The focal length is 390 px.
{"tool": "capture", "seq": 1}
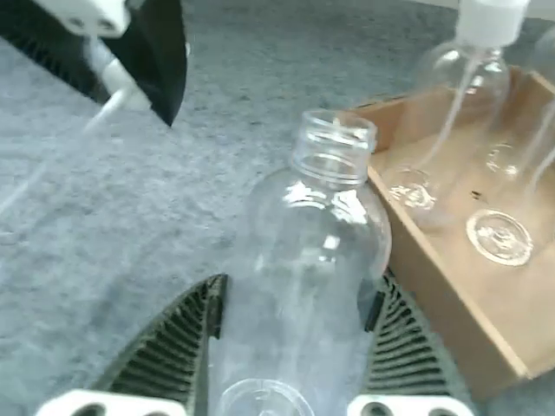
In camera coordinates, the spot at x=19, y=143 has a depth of 252 mm.
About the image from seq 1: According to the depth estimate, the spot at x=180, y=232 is 225 mm from the camera.
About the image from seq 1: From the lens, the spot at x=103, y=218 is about 226 mm away.
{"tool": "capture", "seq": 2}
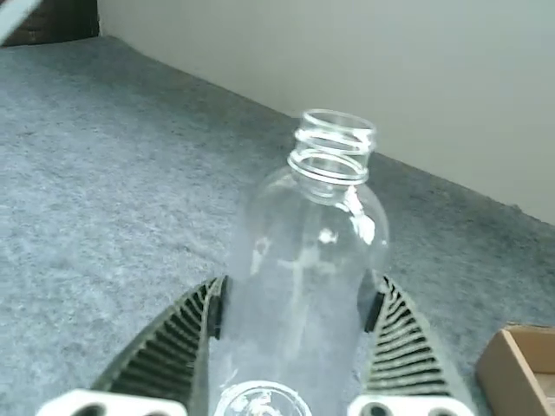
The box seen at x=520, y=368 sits 202 mm from the camera.
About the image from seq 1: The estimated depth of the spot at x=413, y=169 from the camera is 210 mm.
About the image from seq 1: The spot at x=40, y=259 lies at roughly 209 mm from the camera.
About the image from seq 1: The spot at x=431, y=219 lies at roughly 235 mm from the camera.
